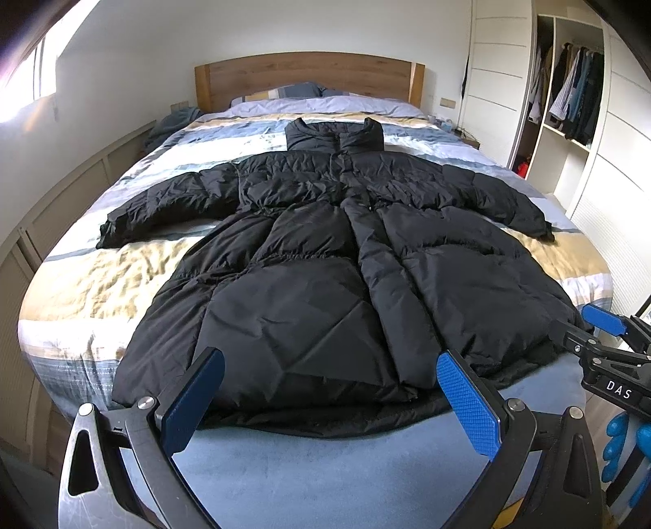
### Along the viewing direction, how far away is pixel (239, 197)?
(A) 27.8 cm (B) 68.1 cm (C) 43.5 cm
(C) 43.5 cm

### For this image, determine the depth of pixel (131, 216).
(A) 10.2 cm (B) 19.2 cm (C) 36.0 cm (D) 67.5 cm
(C) 36.0 cm

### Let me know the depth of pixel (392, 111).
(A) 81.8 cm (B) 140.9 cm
(B) 140.9 cm

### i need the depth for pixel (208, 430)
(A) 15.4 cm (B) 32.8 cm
(A) 15.4 cm

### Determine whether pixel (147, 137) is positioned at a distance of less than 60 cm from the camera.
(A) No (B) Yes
(A) No

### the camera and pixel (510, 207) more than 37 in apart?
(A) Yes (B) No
(B) No

